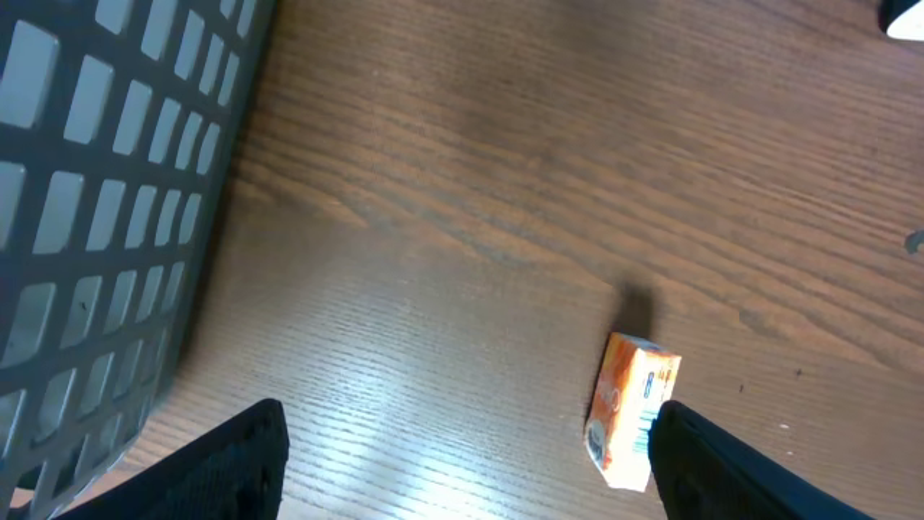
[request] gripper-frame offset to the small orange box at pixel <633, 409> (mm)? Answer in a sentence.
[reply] It's 88 mm right, 105 mm down and 114 mm forward in the gripper's frame.
